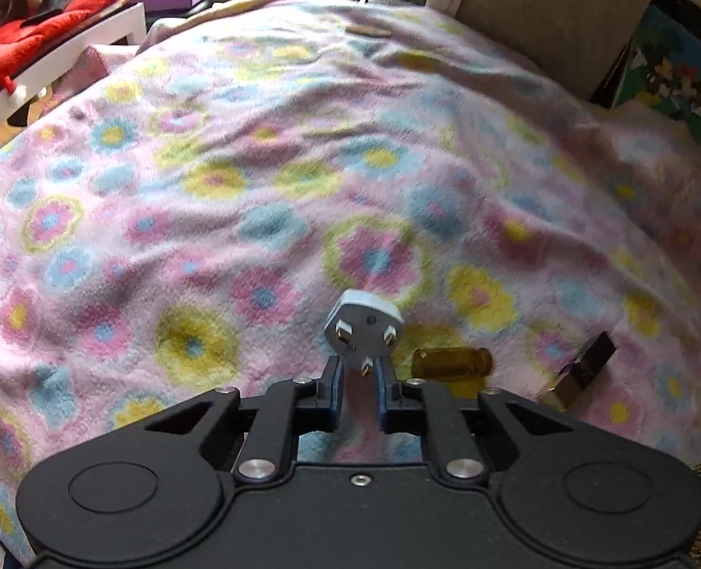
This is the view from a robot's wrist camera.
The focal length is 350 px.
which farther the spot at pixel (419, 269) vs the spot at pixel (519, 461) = The spot at pixel (419, 269).
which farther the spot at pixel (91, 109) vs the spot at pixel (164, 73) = The spot at pixel (164, 73).
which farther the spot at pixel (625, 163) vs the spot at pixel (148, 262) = The spot at pixel (625, 163).
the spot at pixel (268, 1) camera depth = 20.1 inches.
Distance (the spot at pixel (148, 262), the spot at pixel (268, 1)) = 24.2 inches.
